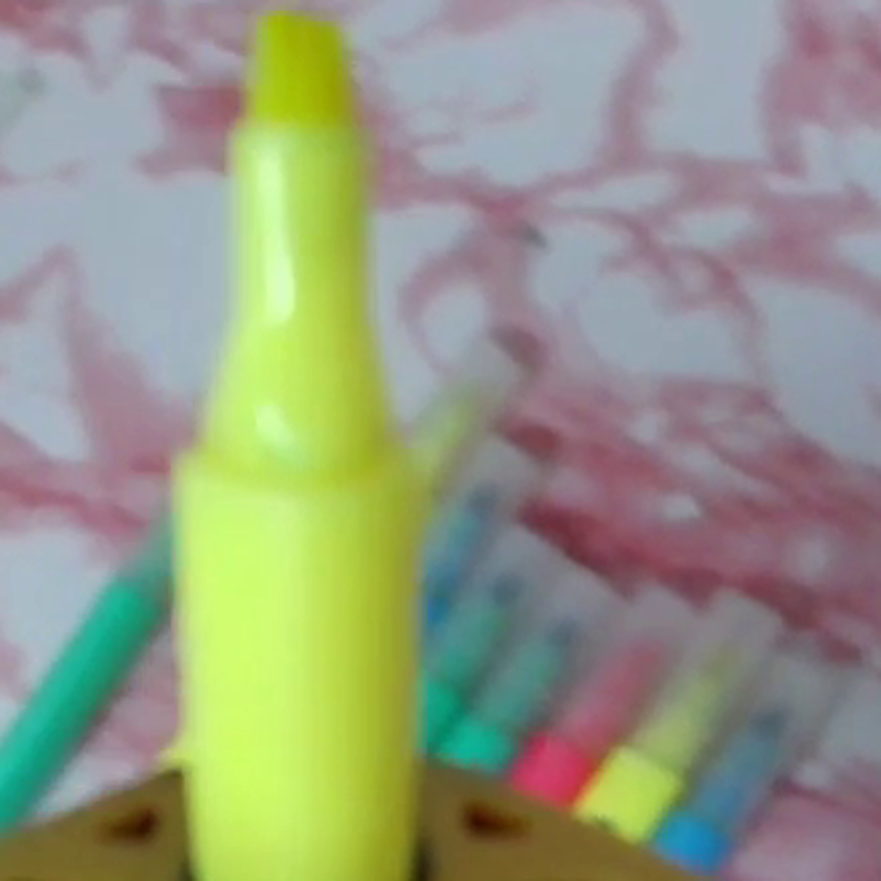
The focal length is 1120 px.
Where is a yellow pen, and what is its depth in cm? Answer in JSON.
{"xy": [639, 786], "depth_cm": 18.3}
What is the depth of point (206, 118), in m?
0.313
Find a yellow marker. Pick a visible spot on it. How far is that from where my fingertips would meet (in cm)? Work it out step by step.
Where the fingertips would meet: pixel (353, 831), depth ≈ 9.0 cm
Yellow marker: pixel (300, 481), depth ≈ 6.4 cm
Ahead = object depth - fingertip depth = 6.4 - 9.0 = -2.6 cm
Right of the fingertips ≈ -0.4 cm
Down from the fingertips ≈ -3.7 cm
Total distance = √(ahead² + right² + down²) = √((-2.6)² + (-0.4)² + (-3.7)²) = 4.5 cm
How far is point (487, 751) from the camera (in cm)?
19.7
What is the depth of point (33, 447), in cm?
28.4
